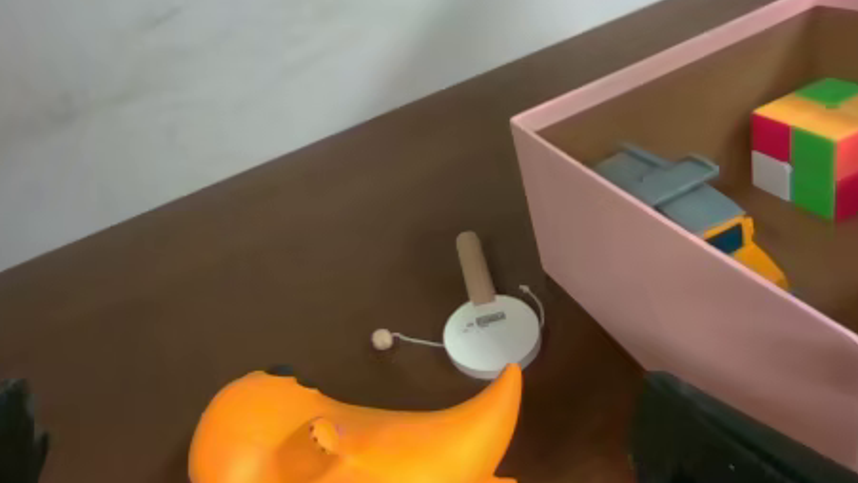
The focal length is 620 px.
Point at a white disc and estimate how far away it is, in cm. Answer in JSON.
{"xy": [493, 331], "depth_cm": 32.3}
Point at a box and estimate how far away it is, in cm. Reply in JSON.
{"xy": [819, 356], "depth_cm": 17.6}
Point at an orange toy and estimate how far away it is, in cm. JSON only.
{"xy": [297, 453], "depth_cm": 23.6}
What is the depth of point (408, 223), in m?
0.453
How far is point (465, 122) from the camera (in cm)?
56.1
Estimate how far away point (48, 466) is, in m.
0.367
